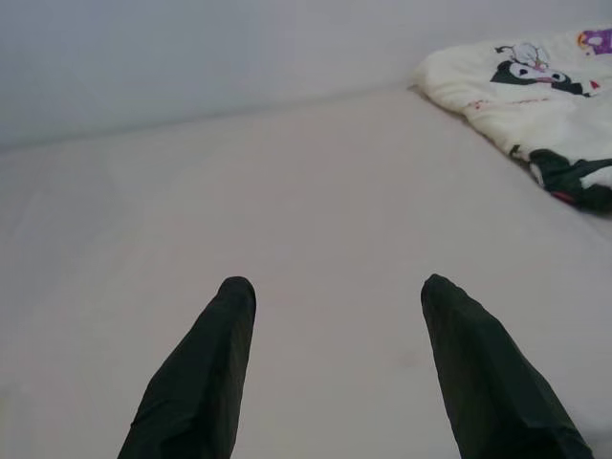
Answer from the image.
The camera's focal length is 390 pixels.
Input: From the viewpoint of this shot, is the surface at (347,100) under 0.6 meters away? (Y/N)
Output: N
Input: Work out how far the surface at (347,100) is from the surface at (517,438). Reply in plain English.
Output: In the real scene, the surface at (347,100) and the surface at (517,438) are separated by 0.923 meters, point to point.
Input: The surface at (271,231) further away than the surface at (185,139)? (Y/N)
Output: N
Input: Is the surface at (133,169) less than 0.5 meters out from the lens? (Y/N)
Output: N
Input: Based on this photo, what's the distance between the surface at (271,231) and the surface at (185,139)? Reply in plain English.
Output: The actual distance between the surface at (271,231) and the surface at (185,139) is close to 0.384 meters.
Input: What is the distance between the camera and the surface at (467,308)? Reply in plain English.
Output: The depth at the surface at (467,308) is 0.086 meters.
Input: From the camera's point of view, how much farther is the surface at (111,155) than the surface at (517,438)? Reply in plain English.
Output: The range offset of the surface at (111,155) beyond the surface at (517,438) is 0.792 meters.
